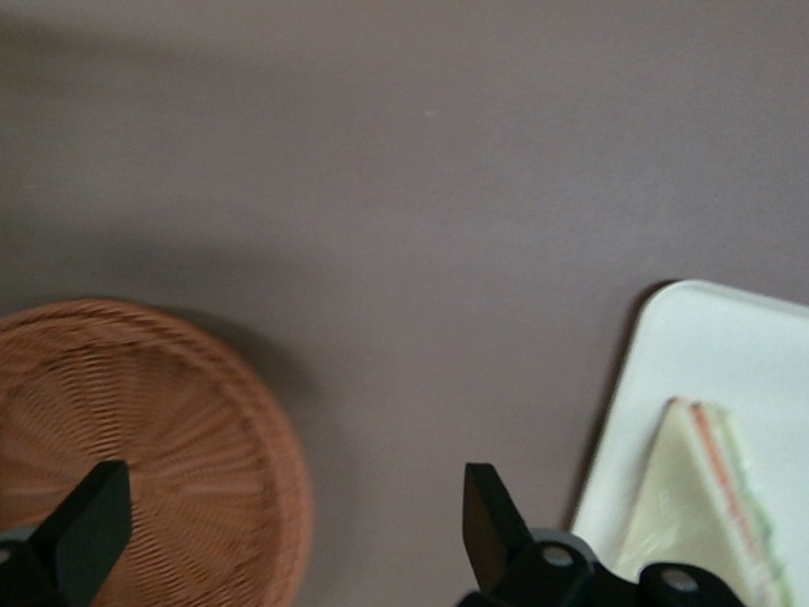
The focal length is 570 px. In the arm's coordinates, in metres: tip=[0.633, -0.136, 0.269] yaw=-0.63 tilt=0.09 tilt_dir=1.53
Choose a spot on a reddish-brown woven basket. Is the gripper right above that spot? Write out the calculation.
Reddish-brown woven basket: pixel (74, 384)
Where the gripper would land: (344, 324)
Gap right in the picture ≈ -0.206 m
Gap up in the picture ≈ -0.044 m
Picture right, in the arm's axes = (cos(yaw), sin(yaw)) = (cos(-0.63), sin(-0.63)) = (0.808, -0.589)
Picture up, in the arm's axes = (-sin(yaw), cos(yaw)) = (0.589, 0.808)
Move = gap right × picture right + gap up × picture up = -0.206 × (0.808, -0.589) + (-0.044) × (0.589, 0.808) = (-0.192, 0.086) m
Target = tip + move = (0.633, -0.136) + (-0.192, 0.086) = (0.441, -0.050) m
Length of the move = √((-0.192)² + 0.086²) = 0.210 m
Lined up (within 0.02 m)? 0.210 ≥ 0.02, so no
